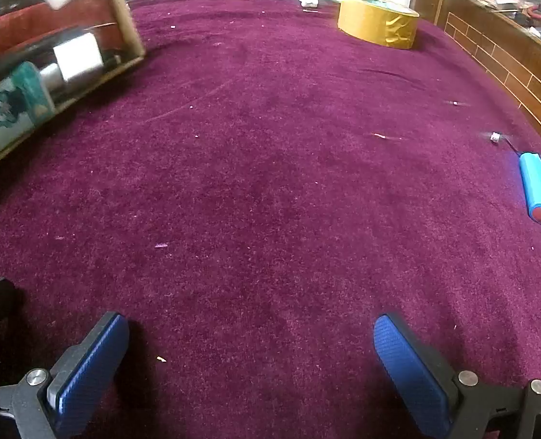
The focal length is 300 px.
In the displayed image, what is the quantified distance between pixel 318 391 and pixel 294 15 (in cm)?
44.8

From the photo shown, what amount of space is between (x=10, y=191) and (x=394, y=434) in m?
0.268

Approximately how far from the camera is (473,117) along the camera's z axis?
0.732 feet

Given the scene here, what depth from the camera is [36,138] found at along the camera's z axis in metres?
0.187

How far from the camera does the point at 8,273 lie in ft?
0.382

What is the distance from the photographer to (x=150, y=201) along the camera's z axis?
149 mm

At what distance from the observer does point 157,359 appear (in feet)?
0.334

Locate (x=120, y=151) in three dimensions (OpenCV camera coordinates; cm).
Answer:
(-9.8, -4.5, 17.3)

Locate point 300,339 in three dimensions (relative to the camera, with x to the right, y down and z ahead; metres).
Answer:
(0.012, 0.047, 0.110)

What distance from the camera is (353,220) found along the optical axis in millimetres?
146

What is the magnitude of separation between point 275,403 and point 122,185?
0.138 m

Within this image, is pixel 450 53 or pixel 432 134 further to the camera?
pixel 450 53

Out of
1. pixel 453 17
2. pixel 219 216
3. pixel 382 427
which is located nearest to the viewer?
pixel 382 427

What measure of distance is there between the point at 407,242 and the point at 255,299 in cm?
8.1

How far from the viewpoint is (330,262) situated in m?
0.131

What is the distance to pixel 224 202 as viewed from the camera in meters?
0.150

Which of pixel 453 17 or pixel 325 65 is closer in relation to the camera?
pixel 325 65

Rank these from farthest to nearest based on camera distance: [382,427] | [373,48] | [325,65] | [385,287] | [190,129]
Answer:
1. [373,48]
2. [325,65]
3. [190,129]
4. [385,287]
5. [382,427]

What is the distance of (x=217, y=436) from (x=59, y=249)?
0.122 meters

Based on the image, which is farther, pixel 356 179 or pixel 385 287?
pixel 356 179

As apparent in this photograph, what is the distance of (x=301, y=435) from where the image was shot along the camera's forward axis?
0.087 meters

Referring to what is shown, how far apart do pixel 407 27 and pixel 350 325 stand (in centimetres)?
34.5

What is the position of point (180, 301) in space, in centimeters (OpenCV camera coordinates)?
(-3.8, 3.4, 11.7)
